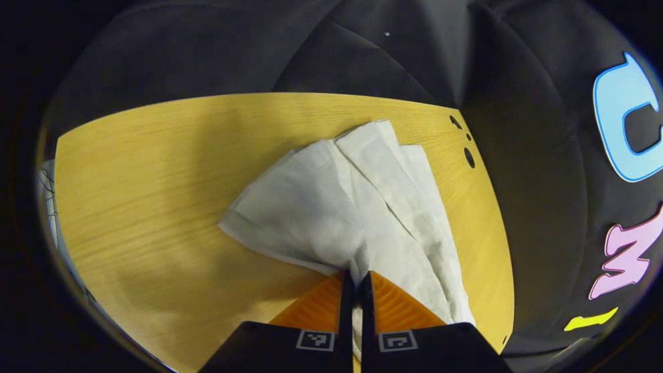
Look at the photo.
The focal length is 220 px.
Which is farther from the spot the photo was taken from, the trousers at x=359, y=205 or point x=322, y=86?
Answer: Point x=322, y=86.
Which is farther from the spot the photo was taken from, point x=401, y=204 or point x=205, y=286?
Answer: Point x=401, y=204.
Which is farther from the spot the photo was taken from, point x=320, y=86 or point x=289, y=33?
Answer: Point x=320, y=86.
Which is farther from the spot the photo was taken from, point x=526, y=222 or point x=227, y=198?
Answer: Point x=526, y=222.
